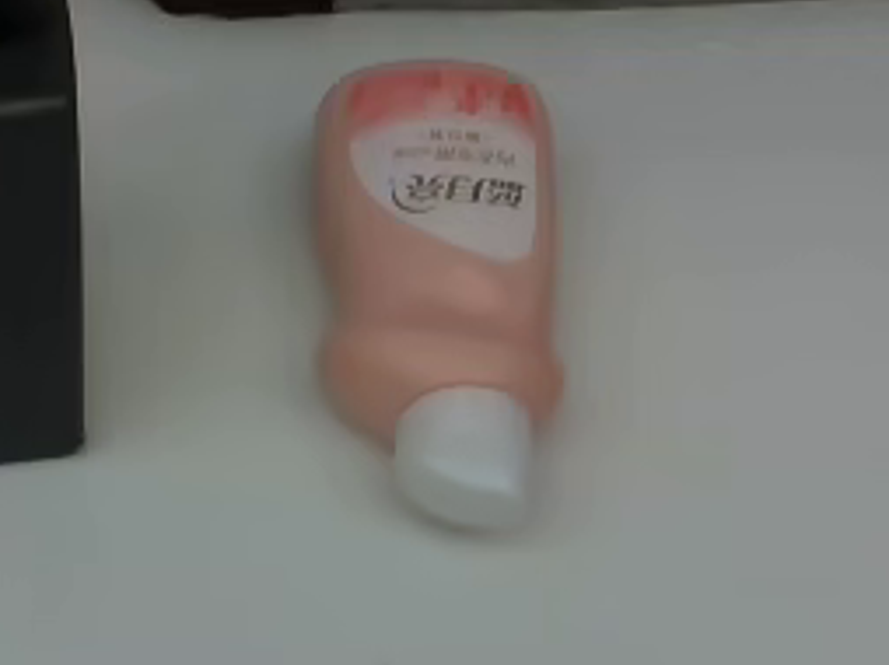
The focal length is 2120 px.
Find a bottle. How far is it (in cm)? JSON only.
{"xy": [435, 152], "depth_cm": 46.6}
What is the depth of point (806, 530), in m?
0.453
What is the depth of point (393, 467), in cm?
45.4
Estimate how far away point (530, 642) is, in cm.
43.1
